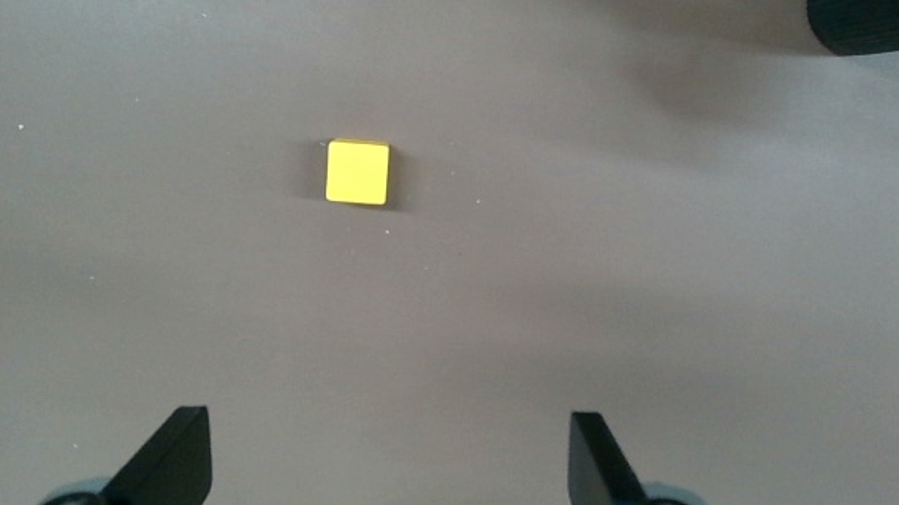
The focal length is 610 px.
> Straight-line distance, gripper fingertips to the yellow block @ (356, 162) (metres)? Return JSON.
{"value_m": 0.36}
